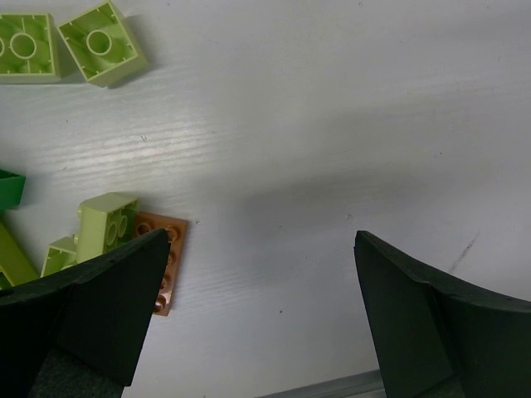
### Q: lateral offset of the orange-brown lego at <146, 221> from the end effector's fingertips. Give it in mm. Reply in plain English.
Lining my fingers up with the orange-brown lego at <146, 221> takes a sideways move of 72 mm to the left.

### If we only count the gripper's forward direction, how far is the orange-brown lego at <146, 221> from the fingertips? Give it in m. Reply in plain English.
Moving straight along its axis, the tool tip reaches the level of the orange-brown lego at <146, 221> after 0.035 m.

